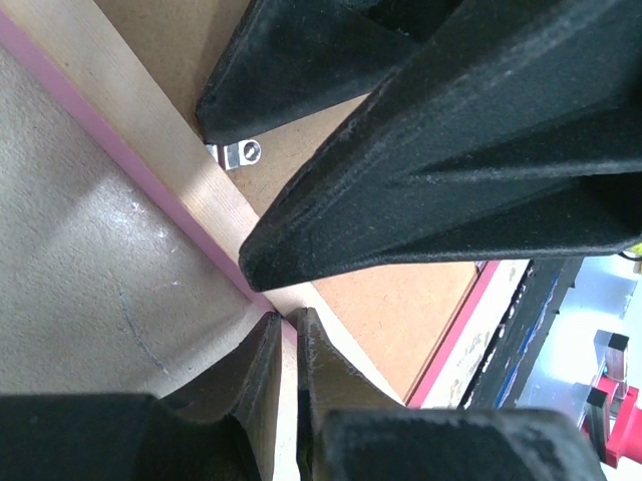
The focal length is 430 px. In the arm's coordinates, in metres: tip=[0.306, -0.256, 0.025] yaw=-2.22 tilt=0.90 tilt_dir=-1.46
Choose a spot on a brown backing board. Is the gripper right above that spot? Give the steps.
Brown backing board: at (393, 298)
Spot straight below the gripper: (261, 303)
Error right in the picture ~ 0.076 m
Error up in the picture ~ -0.018 m
Picture right, in the arm's axes = (cos(yaw), sin(yaw)) = (cos(-2.22), sin(-2.22)) = (-0.605, -0.797)
Picture up, in the arm's axes = (-sin(yaw), cos(yaw)) = (0.797, -0.605)
Move = error right * picture right + error up * picture up = 0.076 * (-0.605, -0.797) + (-0.018) * (0.797, -0.605) = (-0.060, -0.050) m
Target = tip + move = (0.306, -0.256) + (-0.060, -0.050) = (0.246, -0.306) m
Distance to move = sqrt((-0.060)**2 + (-0.050)**2) = 0.078 m
Lined up (within 0.02 m)? 0.078 >= 0.02, so no
